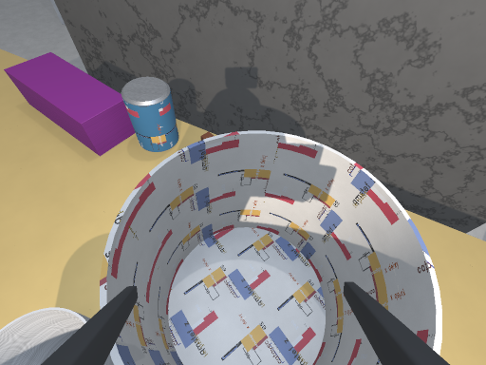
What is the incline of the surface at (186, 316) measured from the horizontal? 0 deg.
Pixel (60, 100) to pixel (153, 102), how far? 171 millimetres.
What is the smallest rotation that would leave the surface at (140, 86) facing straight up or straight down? 0 deg.
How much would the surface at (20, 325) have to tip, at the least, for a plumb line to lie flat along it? 2 deg.
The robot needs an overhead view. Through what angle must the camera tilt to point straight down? 36 deg.
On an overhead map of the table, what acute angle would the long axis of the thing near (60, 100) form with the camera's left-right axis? 36 deg.
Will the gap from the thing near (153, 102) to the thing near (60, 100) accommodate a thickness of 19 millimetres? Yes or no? No.
